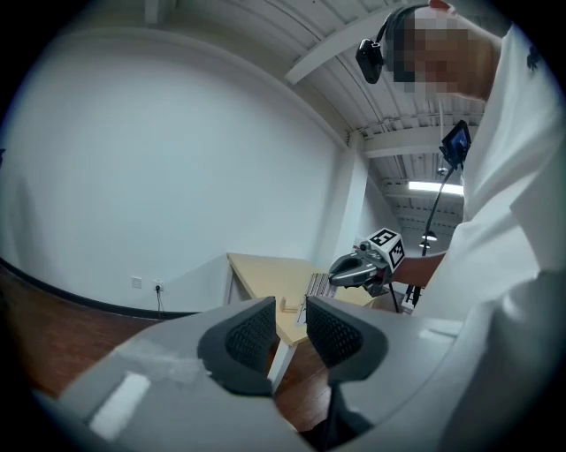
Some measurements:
Need depth of the surface at [253, 161] from the camera.

111.0 centimetres

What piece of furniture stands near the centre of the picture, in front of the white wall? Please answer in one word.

Table

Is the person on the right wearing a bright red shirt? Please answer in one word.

No

Determine whether the point at [318, 285] or the point at [289, 309] is closer to the camera.

The point at [318, 285]

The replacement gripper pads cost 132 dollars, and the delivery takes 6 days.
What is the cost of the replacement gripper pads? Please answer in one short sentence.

The replacement gripper pads cost 132 dollars.

what depth is the surface at [199, 202] at

92.7 centimetres

From the camera's point of view, which is nearer: the surface at [248, 105] or the surface at [377, 173]?

The surface at [248, 105]

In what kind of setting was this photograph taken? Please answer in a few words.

An indoor room with white walls

